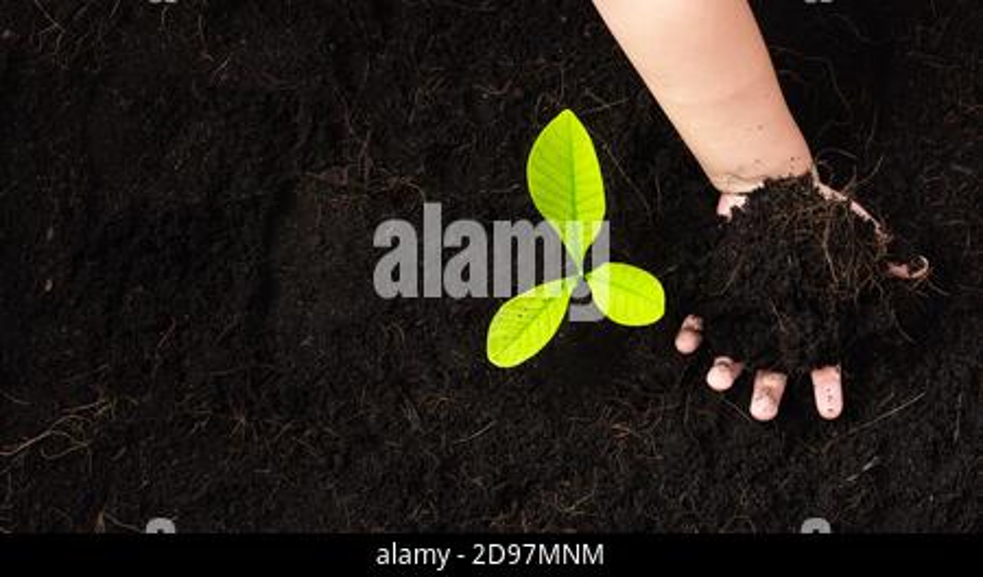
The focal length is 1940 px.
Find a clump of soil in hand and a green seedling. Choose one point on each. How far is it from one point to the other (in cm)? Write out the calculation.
Clump of soil in hand: at (794, 280), depth ~ 97.8 cm
Green seedling: at (577, 230), depth ~ 97.8 cm
Difference in the image plane ~ 11.2 cm
Depth difference = 97.8 - 97.8 = 0.0 cm
Straight-line distance = sqrt(difference in the image plane**2 + depth difference**2) = sqrt(11.2**2 + 0.0**2) = 11.2 cm
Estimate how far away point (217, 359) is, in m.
1.037
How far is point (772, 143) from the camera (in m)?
0.988
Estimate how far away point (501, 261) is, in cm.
103.9
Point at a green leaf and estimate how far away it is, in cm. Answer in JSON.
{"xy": [569, 182], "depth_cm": 96.5}
